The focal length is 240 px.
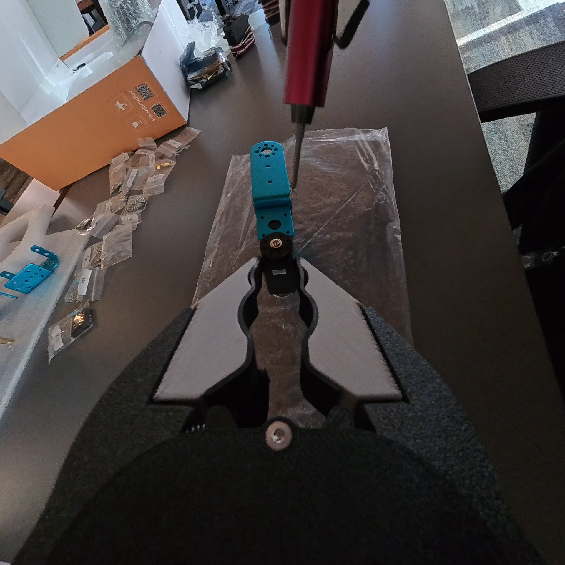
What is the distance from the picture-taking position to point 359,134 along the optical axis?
23.4 cm

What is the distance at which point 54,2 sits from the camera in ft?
1.466

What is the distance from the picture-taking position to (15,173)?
10.041 feet

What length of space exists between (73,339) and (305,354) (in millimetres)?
283

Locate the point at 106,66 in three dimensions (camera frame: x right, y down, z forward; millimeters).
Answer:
(-299, -369, 404)

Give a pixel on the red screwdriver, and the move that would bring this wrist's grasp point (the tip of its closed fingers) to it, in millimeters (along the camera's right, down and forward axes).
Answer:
(308, 52), offset (11, -80, -55)

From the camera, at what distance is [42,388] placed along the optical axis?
0.765ft

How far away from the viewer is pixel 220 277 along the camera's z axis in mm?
218

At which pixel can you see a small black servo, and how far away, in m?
(279, 276), 0.144 m

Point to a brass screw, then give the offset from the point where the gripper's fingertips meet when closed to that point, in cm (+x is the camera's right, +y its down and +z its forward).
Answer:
[276, 243], offset (-0.3, -0.8, -1.5)

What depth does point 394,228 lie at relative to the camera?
0.593 ft

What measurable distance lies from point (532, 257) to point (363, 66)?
27.7 cm

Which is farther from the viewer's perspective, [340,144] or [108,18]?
[108,18]

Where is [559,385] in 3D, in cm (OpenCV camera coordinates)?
(13.8, 5.2, 11.8)

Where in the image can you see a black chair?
(519, 85)

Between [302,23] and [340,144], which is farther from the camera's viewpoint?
[340,144]

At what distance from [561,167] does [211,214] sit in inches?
12.01

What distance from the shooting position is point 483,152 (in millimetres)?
182

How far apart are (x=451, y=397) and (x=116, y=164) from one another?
1.592 feet

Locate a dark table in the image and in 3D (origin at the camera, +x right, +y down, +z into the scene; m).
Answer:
(443,214), at (0.117, -0.050, 0.172)

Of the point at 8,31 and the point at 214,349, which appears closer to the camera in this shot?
the point at 214,349

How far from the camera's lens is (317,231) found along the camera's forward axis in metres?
0.203

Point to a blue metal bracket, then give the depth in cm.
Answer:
(270,189), 15.1 cm
